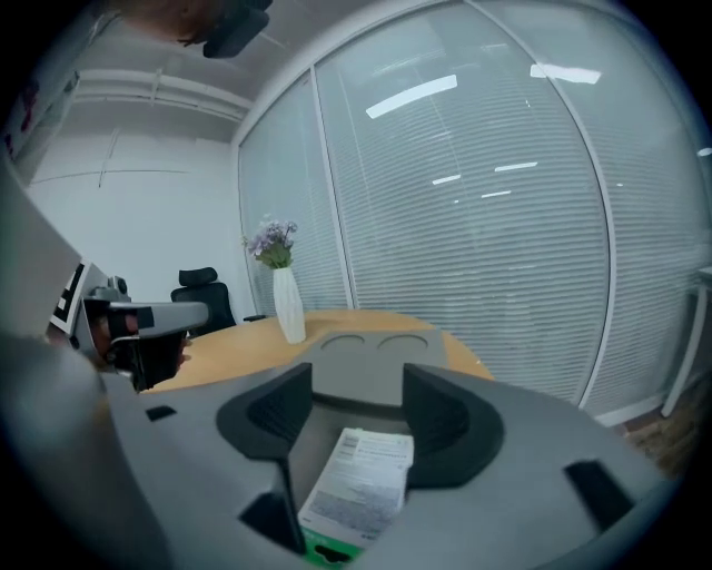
Prompt: Not the pixel distance, the real one: how far is the spot at (x=221, y=312) from the spot at (x=219, y=180)?
Response: 1.345 m.

Prompt: Let me know the depth of the black office chair.
Response: 1.141 m.

Prompt: Point to a vase.
Response: (x=288, y=307)

